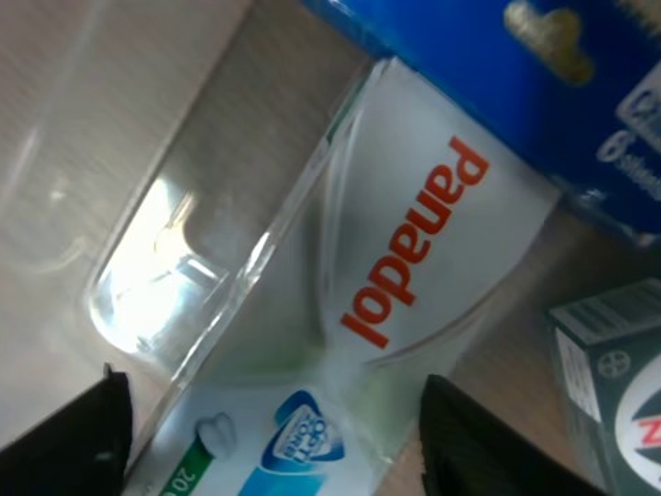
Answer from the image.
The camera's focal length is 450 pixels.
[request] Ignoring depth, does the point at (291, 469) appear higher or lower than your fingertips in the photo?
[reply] Lower
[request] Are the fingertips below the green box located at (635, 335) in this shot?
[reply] Yes
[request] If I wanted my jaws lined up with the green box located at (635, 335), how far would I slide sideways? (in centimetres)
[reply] Right by 9.6 cm
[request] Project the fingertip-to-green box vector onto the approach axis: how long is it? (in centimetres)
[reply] ~2.6 cm
